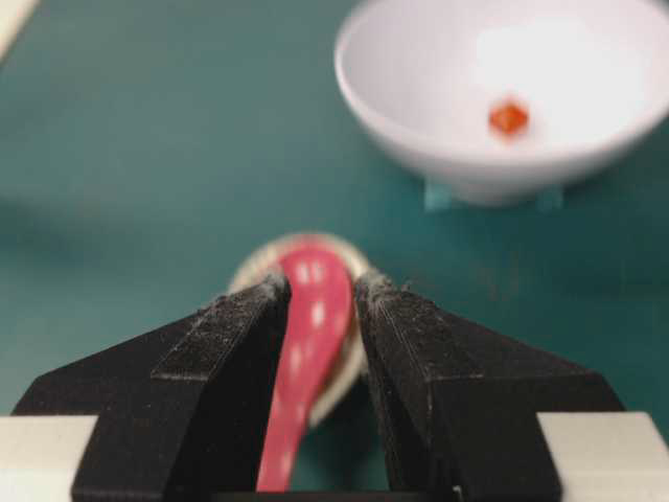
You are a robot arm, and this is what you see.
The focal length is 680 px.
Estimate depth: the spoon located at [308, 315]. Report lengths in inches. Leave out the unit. 11.0
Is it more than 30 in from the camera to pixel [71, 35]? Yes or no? No
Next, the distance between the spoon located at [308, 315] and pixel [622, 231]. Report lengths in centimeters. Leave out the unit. 15.1
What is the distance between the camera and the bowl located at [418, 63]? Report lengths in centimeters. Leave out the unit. 36.8
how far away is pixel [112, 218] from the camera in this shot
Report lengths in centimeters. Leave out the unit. 35.4
